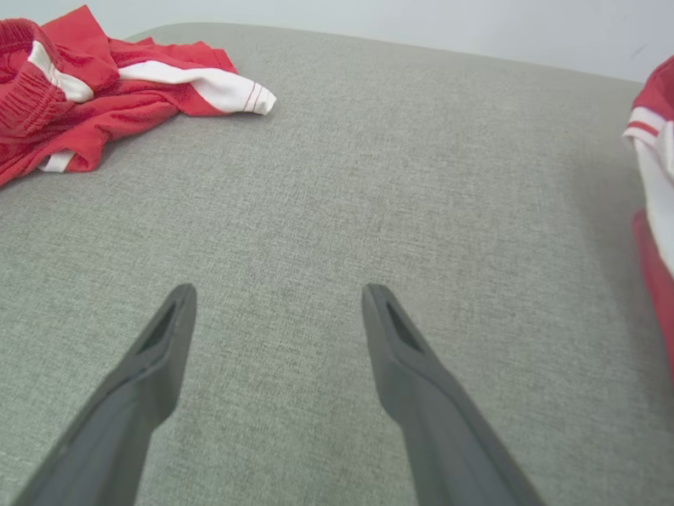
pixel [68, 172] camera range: 9 in
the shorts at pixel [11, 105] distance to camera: 7 in
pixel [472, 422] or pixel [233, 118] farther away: Pixel [233, 118]
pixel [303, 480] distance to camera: 5 in
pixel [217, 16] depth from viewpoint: 23 in
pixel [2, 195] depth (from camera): 8 in
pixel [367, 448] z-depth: 6 in
